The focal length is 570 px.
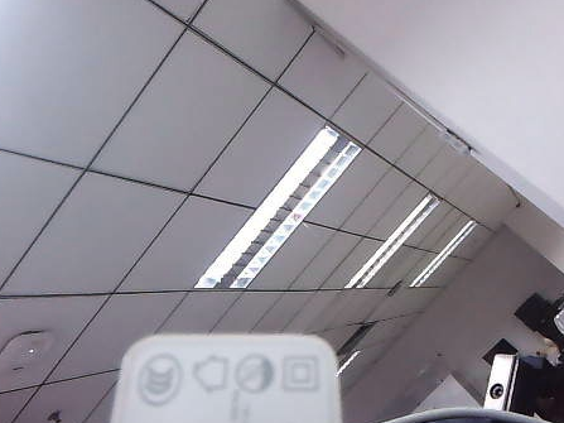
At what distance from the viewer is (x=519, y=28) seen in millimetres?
1567

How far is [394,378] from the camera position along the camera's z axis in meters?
5.937

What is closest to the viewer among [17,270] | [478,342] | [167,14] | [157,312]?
[167,14]

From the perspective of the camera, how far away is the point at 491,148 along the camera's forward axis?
162.1 cm

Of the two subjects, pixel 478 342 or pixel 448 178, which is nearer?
pixel 448 178

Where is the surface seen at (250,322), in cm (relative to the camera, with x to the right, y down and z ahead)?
(-21.5, 75.9, 391.5)

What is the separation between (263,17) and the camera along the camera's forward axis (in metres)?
2.021

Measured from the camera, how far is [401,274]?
214.36 inches

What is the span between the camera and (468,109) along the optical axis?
1659mm

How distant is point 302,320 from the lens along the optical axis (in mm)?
4639

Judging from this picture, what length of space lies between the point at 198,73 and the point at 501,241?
15.250 feet

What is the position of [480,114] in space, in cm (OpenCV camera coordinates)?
(56.8, -27.8, 164.1)

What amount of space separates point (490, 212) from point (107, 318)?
4.262 meters

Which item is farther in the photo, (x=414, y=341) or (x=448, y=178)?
(x=414, y=341)

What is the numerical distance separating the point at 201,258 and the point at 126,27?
1.449 metres

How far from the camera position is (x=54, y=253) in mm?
2125

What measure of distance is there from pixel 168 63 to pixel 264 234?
1471mm

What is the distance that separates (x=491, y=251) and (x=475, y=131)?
14.932ft

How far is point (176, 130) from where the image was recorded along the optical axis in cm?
211.6

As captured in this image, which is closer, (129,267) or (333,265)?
(129,267)

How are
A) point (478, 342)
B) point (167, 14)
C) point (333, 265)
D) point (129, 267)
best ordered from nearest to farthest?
point (167, 14), point (129, 267), point (333, 265), point (478, 342)

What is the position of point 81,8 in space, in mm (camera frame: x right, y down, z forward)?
(-529, -536, 1534)

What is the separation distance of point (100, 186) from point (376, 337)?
14.514 ft
